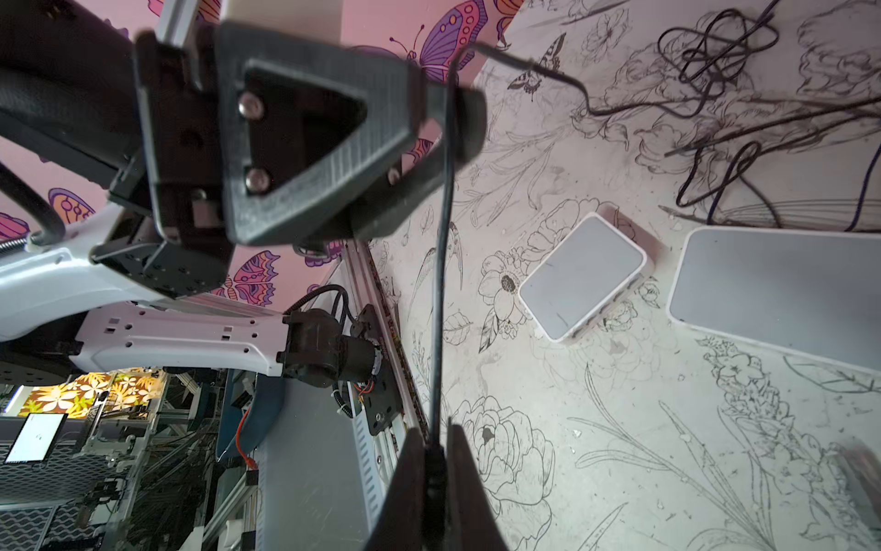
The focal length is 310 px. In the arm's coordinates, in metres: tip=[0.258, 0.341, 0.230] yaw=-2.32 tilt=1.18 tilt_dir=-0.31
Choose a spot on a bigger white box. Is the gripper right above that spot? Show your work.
Bigger white box: pixel (781, 290)
Going straight down, the gripper lands at: (642, 451)
Error right in the picture ≈ 0.105 m
Error up in the picture ≈ 0.075 m
Picture right, in the arm's axes = (cos(yaw), sin(yaw)) = (cos(-2.32), sin(-2.32)) = (-0.681, -0.732)
Picture up, in the arm's axes = (-sin(yaw), cos(yaw)) = (0.732, -0.681)
Move = error right * picture right + error up * picture up = 0.105 * (-0.681, -0.732) + 0.075 * (0.732, -0.681) = (-0.017, -0.128) m
New position = tip + move = (0.258, 0.341) + (-0.017, -0.128) = (0.241, 0.213) m
Distance to move = sqrt((-0.017)^2 + (-0.128)^2) = 0.129 m
Lined up (within 0.02 m)? 0.129 >= 0.02, so no
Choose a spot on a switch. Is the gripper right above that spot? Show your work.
Switch: pixel (582, 277)
Going straight down, the gripper lands at: (642, 451)
Error right in the picture ≈ -0.002 m
Error up in the picture ≈ 0.127 m
Picture right, in the arm's axes = (cos(yaw), sin(yaw)) = (cos(-2.32), sin(-2.32)) = (-0.681, -0.732)
Picture up, in the arm's axes = (-sin(yaw), cos(yaw)) = (0.732, -0.681)
Move = error right * picture right + error up * picture up = -0.002 * (-0.681, -0.732) + 0.127 * (0.732, -0.681) = (0.094, -0.085) m
New position = tip + move = (0.258, 0.341) + (0.094, -0.085) = (0.352, 0.256) m
Distance to move = sqrt(0.094^2 + (-0.085)^2) = 0.127 m
Lined up (within 0.02 m)? 0.127 >= 0.02, so no
